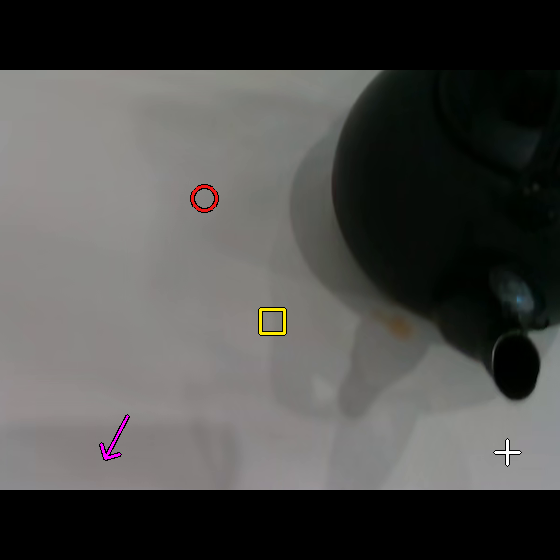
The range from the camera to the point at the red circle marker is 28.5 centimetres.
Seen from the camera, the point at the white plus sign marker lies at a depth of 23.4 centimetres.
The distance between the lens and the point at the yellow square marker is 25.5 centimetres.
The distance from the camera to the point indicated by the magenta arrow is 22.5 centimetres.
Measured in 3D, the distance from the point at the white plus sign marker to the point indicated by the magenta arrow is 16.1 centimetres.
